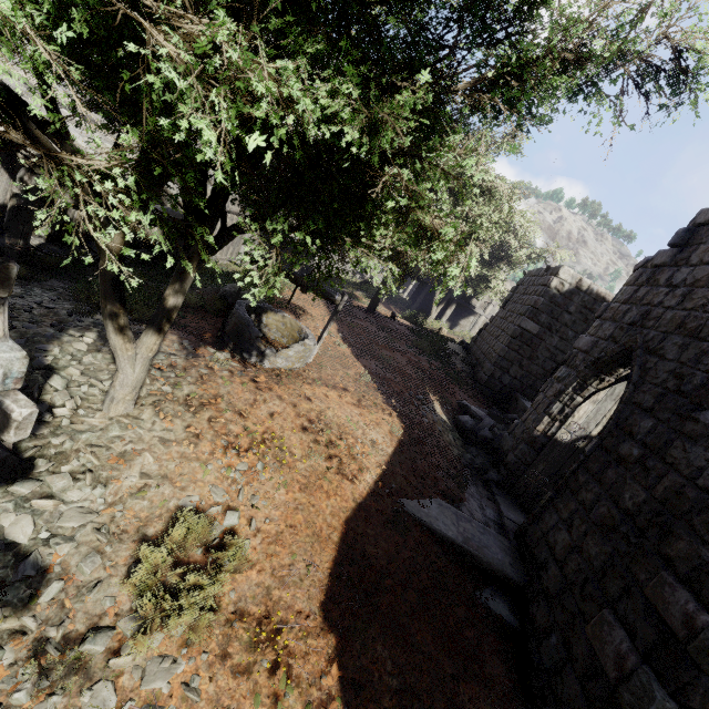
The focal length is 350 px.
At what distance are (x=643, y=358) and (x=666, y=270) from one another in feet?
6.83

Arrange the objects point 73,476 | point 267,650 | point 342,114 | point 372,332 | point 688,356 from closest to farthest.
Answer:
point 342,114, point 267,650, point 73,476, point 688,356, point 372,332

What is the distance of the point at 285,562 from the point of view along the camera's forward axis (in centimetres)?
410

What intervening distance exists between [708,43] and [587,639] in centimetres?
632

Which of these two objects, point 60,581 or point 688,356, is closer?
point 60,581

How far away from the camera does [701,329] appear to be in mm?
5156

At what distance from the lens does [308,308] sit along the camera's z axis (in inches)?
477

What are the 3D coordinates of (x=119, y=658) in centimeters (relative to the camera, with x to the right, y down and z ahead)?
(-189, 244, 284)

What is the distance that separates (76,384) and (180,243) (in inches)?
329

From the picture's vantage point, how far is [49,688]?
8.59ft

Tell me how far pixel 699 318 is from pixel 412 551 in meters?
5.48

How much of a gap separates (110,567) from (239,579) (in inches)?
48.2

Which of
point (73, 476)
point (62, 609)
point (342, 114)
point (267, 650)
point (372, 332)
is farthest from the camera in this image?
point (372, 332)

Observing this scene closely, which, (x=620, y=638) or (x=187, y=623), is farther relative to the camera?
(x=620, y=638)

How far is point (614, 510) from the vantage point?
482 centimetres

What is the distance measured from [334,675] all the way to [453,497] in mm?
3925

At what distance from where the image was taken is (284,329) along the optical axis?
8.74 metres

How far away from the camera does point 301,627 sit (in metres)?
3.66

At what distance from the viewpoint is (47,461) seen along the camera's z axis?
12.1 ft

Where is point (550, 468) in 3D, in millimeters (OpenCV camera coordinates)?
(4206, 2442, 7625)

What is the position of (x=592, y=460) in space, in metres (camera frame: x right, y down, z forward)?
(3.84, 1.71, 5.73)

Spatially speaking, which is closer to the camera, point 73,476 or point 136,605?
point 136,605

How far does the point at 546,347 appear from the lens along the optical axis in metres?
12.9
